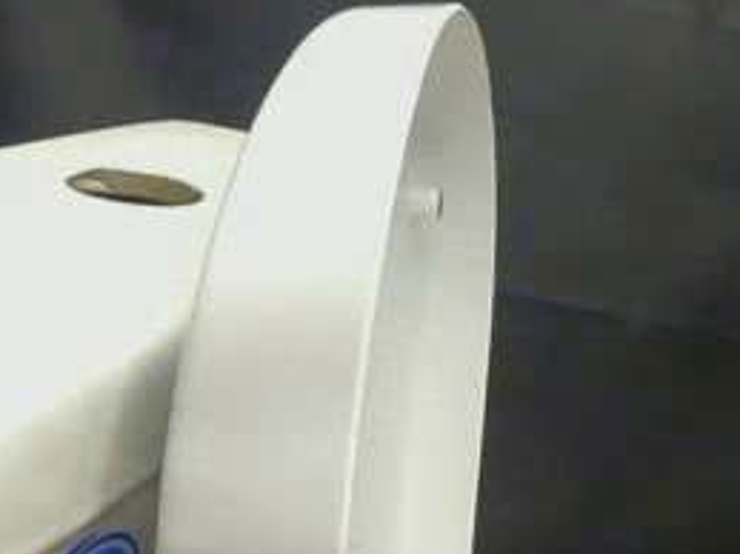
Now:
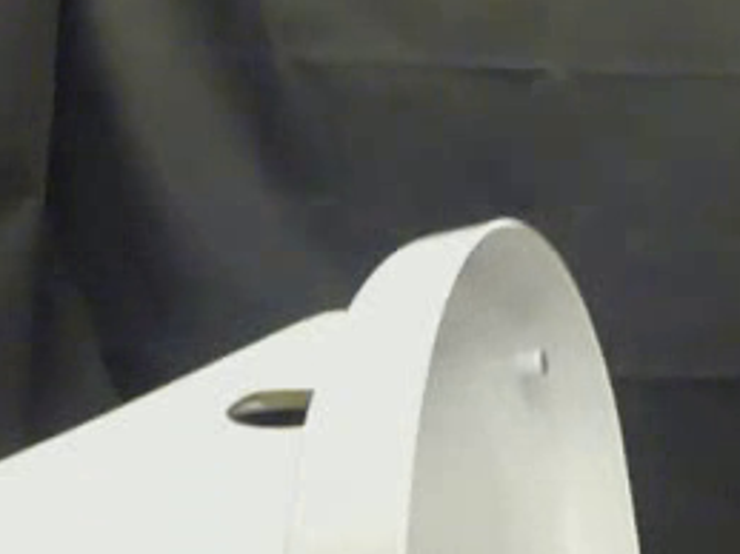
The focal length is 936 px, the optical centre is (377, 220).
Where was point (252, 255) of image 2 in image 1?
[82, 73]
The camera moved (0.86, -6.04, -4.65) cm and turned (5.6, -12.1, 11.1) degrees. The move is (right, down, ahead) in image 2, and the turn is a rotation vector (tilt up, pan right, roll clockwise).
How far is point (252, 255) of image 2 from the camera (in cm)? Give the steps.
In image 1: (82, 73)
Lens distortion: too large to triangulate
Estimated depth ≈ 104.0 cm
